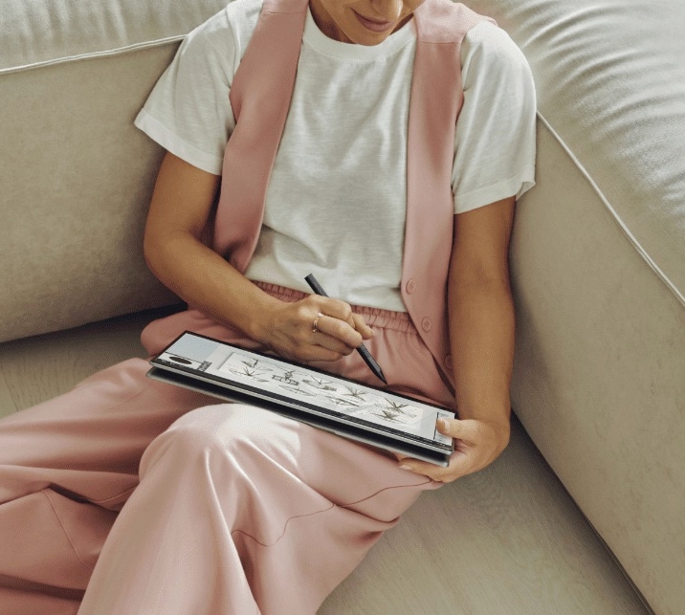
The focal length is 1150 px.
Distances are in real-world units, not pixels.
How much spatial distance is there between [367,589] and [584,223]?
468mm

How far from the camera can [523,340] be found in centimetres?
129

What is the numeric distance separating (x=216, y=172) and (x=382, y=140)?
0.19m

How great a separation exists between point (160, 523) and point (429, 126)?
479 millimetres

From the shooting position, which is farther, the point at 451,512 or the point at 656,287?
the point at 451,512

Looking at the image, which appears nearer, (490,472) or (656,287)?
(656,287)

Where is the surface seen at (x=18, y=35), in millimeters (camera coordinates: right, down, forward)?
(-348, -292, 1210)

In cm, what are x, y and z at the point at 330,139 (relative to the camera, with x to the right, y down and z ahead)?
(-1, -18, 120)

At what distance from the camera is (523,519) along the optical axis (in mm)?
1374

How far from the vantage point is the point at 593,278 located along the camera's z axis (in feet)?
3.76

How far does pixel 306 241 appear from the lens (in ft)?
4.00

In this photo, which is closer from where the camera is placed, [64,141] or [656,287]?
[656,287]

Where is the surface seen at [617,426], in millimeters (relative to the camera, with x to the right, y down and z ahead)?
(274, 118, 1179)

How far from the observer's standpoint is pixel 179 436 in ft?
3.47

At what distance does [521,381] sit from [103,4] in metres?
0.63

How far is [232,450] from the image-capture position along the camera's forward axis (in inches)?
41.6

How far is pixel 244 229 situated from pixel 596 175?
0.37 m

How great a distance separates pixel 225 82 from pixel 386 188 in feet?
0.67

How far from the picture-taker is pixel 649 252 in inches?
42.6

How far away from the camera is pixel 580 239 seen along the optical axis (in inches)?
45.3

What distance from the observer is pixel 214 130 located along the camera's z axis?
1.23 m
